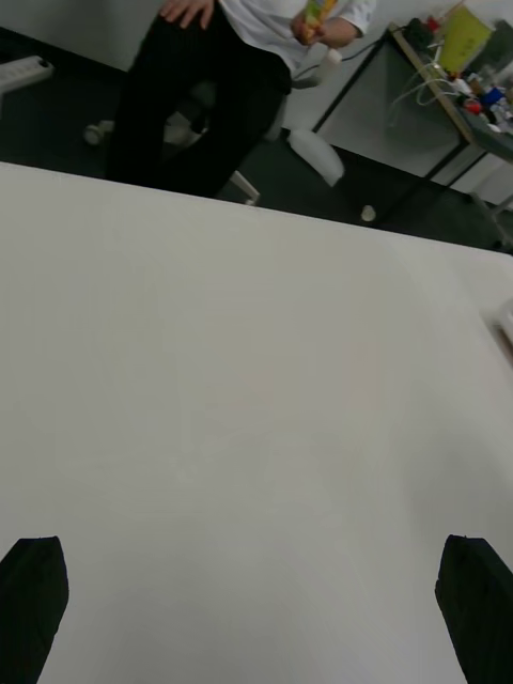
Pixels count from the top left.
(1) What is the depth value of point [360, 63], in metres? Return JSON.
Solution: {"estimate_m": 2.127}
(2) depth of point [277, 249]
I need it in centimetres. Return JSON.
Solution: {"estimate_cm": 55.0}
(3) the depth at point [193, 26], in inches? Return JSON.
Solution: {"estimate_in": 41.4}
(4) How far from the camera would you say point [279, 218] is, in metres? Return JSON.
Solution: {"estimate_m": 0.590}
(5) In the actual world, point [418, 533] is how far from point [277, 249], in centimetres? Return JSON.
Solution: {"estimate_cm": 37.1}
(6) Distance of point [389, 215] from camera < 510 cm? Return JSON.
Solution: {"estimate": true}
